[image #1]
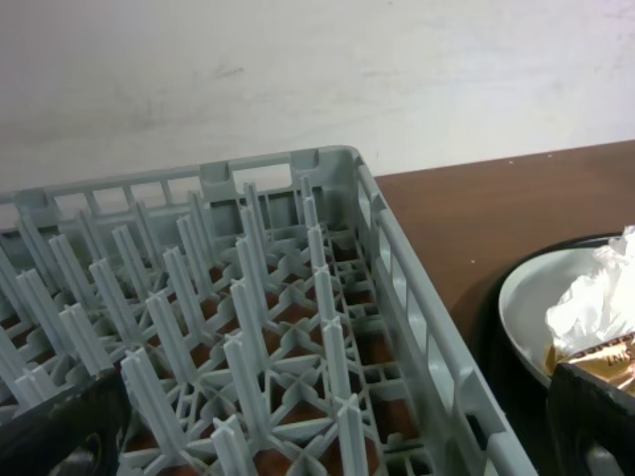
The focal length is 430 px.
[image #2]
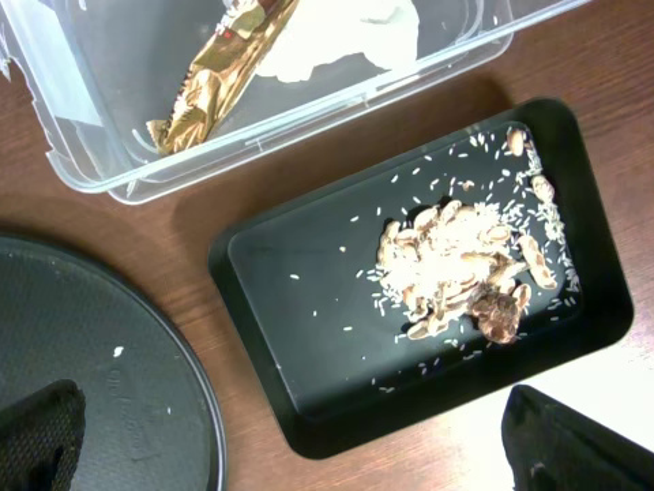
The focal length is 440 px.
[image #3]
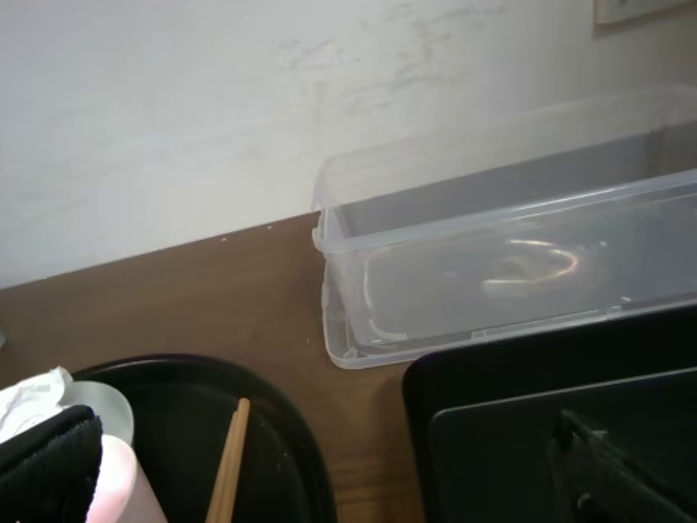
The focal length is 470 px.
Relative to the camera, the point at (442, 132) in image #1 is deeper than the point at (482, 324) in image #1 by 272 millimetres.
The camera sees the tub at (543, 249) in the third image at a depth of 311 millimetres.
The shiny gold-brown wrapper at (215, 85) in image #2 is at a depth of 285 millimetres.
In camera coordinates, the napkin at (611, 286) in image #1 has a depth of 269 millimetres.
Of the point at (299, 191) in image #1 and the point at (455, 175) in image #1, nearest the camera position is the point at (299, 191) in image #1.
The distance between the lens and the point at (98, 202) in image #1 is 512 millimetres.
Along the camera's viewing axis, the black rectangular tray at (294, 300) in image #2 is 348 millimetres out.
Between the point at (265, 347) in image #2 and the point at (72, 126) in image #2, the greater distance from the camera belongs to the point at (265, 347) in image #2.
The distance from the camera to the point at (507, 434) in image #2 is 97 millimetres.
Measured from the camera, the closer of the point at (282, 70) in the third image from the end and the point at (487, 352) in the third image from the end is the point at (487, 352) in the third image from the end.
